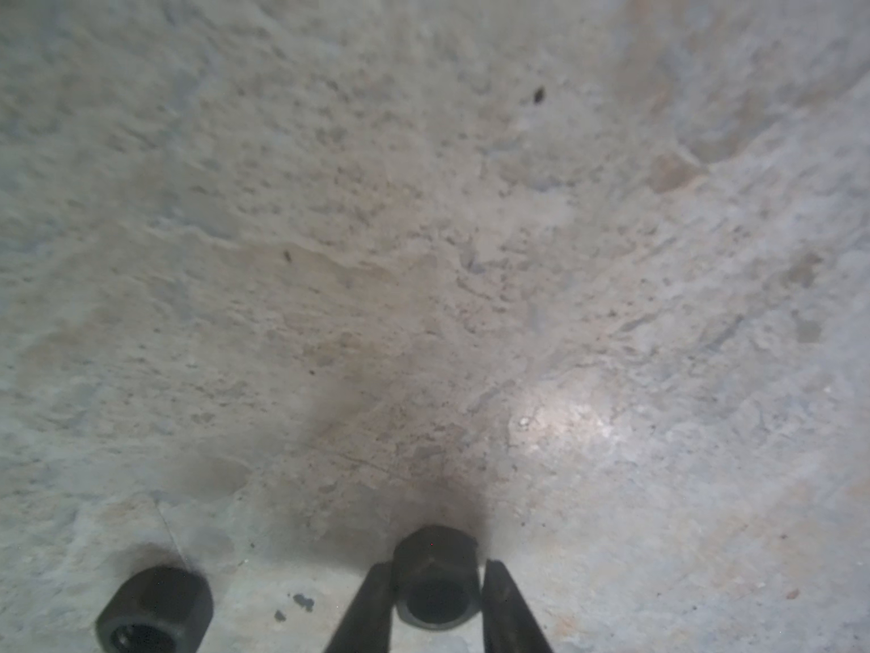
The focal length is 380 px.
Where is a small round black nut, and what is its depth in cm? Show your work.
Pixel: (153, 620)
Edge pixels: (113, 597), (202, 639)
Size in the image = sqrt((202 - 113)**2 + (639 - 597)**2) = 98 px
Real size ~ 2.3 cm
Depth = focal length * real size / size in the image = 380 * 2.3 / 98 = 8.9 cm
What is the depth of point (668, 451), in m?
0.089
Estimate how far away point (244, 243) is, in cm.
6.8
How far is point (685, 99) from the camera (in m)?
0.063
